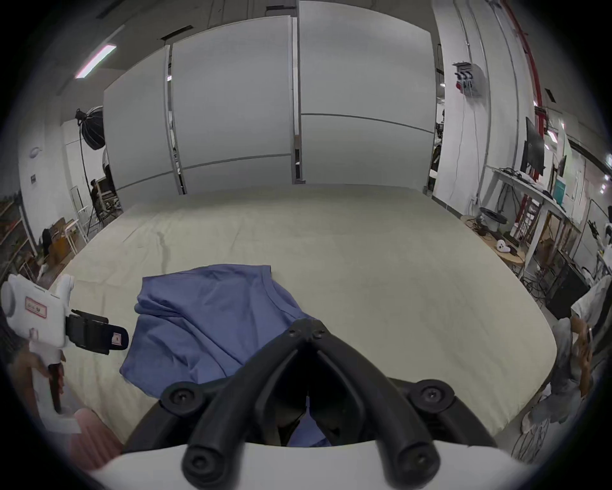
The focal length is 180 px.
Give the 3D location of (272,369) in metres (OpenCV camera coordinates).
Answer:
(-0.014, 0.051, 0.062)

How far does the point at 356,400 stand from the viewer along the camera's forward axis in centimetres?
4.7

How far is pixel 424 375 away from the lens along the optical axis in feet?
0.66

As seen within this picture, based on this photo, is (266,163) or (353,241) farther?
(266,163)

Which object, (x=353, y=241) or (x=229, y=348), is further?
(x=353, y=241)

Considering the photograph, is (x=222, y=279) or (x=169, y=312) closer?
(x=169, y=312)

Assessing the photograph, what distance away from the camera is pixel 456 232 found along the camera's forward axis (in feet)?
1.81

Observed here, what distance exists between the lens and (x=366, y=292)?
1.166 ft

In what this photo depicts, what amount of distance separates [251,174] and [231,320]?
126.9cm

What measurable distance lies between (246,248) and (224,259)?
70 mm

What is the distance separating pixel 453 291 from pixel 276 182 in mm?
1342

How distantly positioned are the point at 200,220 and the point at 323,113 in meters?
1.10

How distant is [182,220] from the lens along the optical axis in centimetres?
64.3

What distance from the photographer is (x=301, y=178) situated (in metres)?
1.35

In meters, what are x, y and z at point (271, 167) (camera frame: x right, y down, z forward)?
(-0.268, -0.604, 1.304)

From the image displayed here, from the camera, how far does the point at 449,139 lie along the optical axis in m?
1.49

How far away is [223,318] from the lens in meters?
0.30

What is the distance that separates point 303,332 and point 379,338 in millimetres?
247

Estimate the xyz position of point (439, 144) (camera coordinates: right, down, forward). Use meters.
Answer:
(2.284, -1.715, 2.228)

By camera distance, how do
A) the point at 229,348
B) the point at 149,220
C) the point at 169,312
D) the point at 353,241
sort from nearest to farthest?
1. the point at 229,348
2. the point at 169,312
3. the point at 353,241
4. the point at 149,220

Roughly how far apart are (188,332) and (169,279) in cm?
17.2

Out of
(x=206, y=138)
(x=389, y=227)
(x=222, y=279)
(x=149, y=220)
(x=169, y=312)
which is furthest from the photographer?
(x=206, y=138)

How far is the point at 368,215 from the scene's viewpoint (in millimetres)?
646
